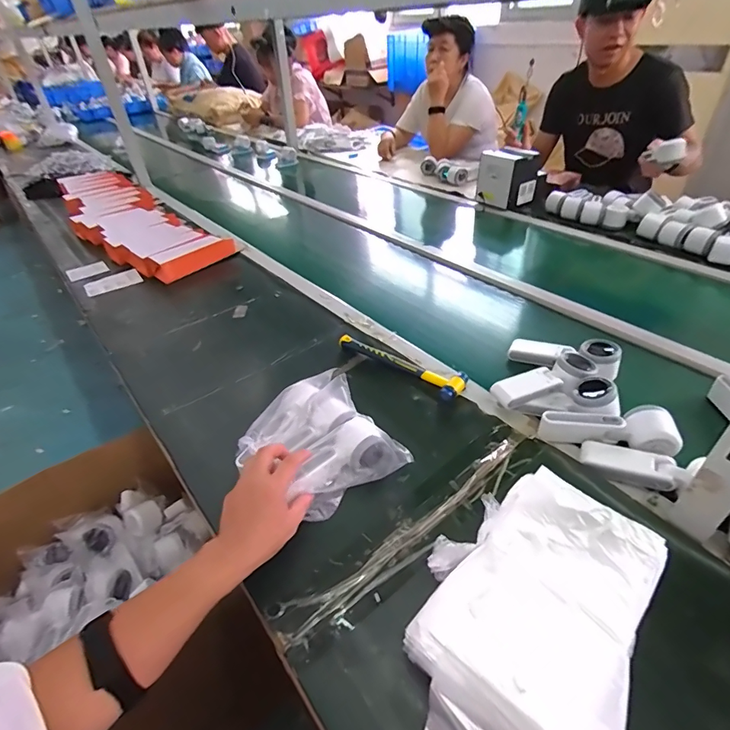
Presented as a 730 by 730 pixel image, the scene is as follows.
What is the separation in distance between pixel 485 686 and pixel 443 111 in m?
1.842

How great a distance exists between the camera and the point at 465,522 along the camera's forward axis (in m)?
0.503

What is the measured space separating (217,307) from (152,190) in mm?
986

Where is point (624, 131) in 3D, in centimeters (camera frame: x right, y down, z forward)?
(85.8, -77.3, 140.8)

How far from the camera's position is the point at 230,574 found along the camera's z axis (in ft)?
1.400

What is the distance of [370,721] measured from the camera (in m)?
0.376

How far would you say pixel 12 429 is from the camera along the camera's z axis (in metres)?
1.688

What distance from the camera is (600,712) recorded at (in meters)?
0.330

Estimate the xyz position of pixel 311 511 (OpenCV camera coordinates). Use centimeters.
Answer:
(-6.6, 18.0, 52.3)

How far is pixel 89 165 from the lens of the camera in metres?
1.927

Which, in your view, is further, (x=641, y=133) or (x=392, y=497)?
(x=641, y=133)

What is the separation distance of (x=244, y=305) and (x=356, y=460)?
545 mm

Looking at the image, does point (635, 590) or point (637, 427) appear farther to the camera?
point (637, 427)

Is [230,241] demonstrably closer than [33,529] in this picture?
No

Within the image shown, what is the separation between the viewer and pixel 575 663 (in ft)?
1.156

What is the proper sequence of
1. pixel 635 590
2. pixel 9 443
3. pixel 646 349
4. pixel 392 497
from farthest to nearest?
pixel 9 443 > pixel 646 349 > pixel 392 497 > pixel 635 590

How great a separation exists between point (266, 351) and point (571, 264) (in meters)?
1.549

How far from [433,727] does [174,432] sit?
21.75 inches

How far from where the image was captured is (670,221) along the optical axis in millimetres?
1024

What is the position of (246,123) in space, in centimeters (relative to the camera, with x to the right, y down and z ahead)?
(-64.5, -131.2, 231.7)

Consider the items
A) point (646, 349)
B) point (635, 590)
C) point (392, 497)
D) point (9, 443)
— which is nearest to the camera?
point (635, 590)

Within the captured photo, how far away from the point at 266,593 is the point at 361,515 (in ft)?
0.453

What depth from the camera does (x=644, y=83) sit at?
4.359 feet
